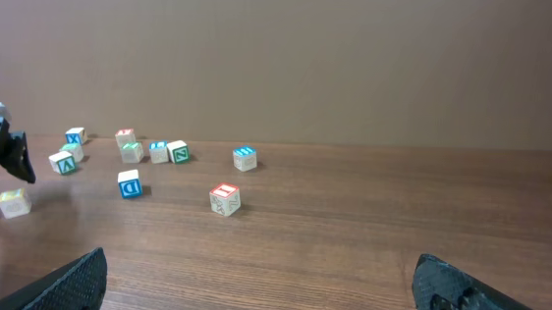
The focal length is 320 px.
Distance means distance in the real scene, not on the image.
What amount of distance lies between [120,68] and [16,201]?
0.31m

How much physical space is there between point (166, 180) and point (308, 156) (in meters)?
0.25

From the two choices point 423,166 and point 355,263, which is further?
point 423,166

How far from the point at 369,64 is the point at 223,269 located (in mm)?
407

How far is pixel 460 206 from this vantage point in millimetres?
426

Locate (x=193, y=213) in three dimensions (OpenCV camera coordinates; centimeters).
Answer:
(-11.2, 7.9, 42.8)

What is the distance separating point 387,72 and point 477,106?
0.16 metres

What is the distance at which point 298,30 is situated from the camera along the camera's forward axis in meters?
0.54

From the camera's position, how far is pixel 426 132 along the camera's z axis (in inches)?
23.07

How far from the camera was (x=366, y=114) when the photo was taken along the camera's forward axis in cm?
58.7

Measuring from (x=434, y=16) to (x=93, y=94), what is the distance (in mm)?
660

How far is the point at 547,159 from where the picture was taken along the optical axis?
1.760ft

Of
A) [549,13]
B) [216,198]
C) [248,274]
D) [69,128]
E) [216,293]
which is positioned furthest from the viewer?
[69,128]

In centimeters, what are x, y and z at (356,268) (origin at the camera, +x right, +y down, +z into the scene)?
(8.2, 11.7, 33.5)

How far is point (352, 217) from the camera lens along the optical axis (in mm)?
413

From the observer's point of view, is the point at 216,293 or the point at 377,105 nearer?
the point at 216,293

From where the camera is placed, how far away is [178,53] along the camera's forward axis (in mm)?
589

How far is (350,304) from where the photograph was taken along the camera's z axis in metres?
0.29

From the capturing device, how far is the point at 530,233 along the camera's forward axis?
1.235 ft

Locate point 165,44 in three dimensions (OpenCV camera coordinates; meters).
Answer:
(-0.208, -0.208, 0.585)

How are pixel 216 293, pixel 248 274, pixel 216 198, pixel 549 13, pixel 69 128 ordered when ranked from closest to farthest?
1. pixel 216 293
2. pixel 248 274
3. pixel 216 198
4. pixel 549 13
5. pixel 69 128

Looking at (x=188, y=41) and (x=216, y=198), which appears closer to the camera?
(x=216, y=198)

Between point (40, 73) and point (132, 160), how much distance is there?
316 millimetres
